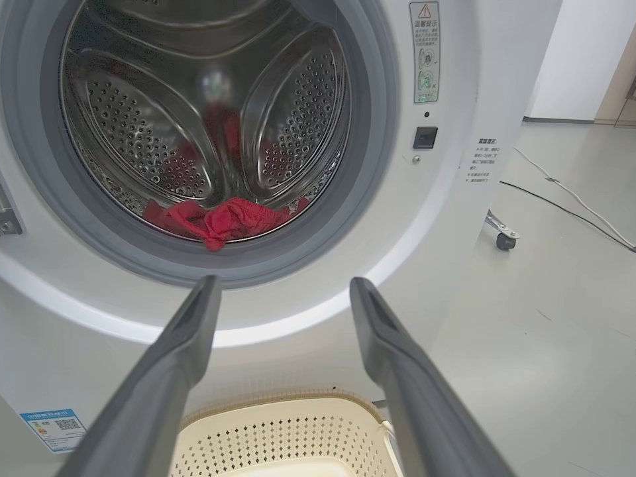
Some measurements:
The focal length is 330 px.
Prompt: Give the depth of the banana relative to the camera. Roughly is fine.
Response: no banana visible

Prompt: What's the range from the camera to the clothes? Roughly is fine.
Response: 38 cm

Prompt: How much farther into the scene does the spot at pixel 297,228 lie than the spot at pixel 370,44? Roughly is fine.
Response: 12 cm

